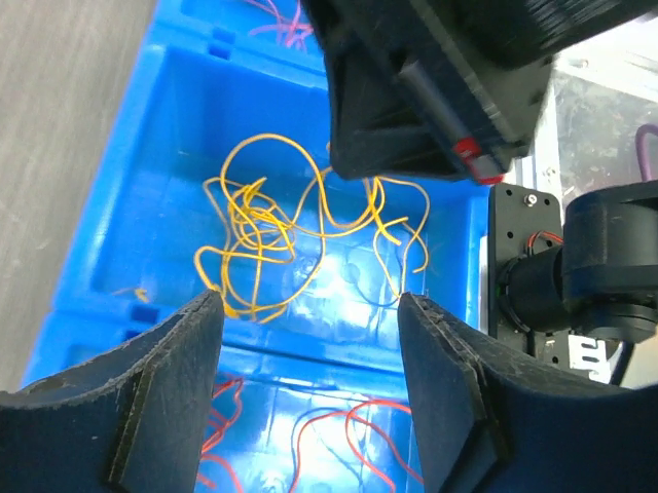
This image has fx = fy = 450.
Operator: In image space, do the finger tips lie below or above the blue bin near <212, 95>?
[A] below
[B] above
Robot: [A]
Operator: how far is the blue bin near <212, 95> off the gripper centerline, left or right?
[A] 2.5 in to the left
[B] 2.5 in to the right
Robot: [A]
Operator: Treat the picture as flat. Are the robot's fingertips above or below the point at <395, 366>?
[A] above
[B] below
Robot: [A]
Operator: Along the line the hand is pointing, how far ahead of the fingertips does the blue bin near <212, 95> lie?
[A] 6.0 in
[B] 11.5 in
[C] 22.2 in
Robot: [A]
